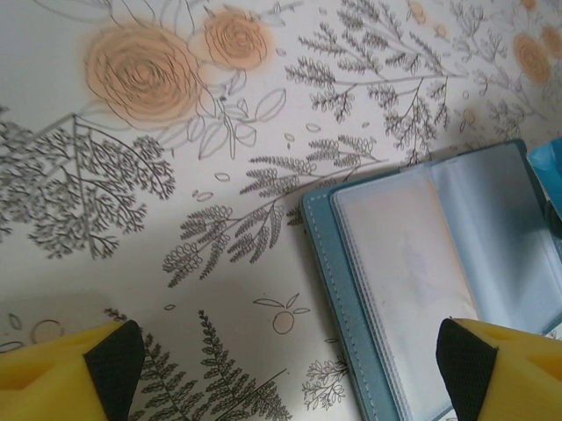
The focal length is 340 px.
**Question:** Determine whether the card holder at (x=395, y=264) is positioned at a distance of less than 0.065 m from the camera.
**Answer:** no

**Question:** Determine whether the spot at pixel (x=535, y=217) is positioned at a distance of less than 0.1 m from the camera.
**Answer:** no

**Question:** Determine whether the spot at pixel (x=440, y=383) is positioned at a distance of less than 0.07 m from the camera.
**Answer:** no

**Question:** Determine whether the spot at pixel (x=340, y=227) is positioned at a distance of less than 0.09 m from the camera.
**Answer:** no

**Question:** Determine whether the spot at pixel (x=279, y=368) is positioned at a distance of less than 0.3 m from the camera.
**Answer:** yes

